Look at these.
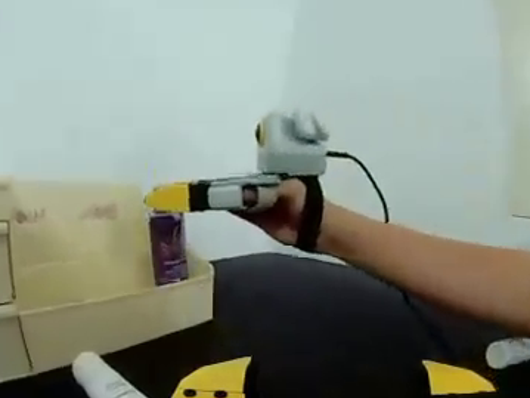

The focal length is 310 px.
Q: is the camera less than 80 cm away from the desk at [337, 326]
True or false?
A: True.
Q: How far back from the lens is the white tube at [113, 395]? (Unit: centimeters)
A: 15.2
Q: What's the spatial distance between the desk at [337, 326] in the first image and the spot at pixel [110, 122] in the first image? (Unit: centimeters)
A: 42.9
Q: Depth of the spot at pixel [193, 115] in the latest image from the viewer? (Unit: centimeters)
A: 56.2
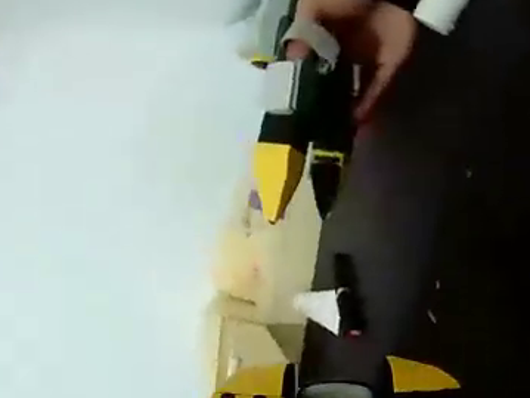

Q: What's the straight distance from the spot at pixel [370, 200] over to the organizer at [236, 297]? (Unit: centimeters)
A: 35.5
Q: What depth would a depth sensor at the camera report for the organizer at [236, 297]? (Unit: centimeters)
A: 54.3
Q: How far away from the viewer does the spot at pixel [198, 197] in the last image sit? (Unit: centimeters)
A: 64.3
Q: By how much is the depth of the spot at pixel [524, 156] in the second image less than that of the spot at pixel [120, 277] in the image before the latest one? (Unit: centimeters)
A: 21.9
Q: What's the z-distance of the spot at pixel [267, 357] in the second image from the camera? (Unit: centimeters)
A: 27.5
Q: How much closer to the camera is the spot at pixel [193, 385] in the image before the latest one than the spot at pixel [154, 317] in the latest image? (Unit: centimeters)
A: 51.7
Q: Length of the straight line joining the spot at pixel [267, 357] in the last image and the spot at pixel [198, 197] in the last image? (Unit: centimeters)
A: 42.2
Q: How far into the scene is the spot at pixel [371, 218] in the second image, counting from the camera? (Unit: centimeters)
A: 26.0
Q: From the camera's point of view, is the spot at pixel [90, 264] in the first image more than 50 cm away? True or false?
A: False.
